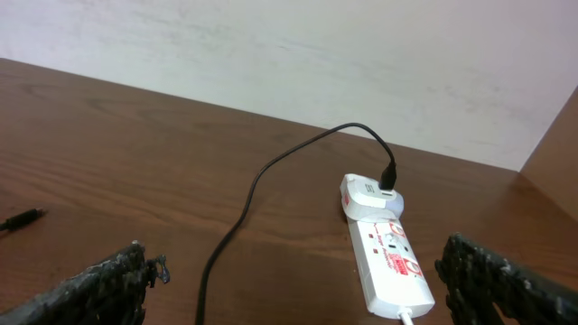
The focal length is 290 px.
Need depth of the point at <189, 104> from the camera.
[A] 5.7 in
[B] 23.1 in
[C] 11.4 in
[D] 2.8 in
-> [B]
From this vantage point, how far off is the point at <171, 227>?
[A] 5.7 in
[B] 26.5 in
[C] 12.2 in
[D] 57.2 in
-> [C]
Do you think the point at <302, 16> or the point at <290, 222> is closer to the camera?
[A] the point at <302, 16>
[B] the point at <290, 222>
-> [B]
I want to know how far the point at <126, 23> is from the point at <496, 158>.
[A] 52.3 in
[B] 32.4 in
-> [B]
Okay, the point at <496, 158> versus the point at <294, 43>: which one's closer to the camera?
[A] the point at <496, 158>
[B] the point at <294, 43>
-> [B]
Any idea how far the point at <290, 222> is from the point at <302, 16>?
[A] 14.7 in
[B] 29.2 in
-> [A]
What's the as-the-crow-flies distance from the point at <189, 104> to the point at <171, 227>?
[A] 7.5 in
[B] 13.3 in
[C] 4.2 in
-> [B]
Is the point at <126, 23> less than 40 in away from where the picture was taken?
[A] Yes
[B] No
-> [A]
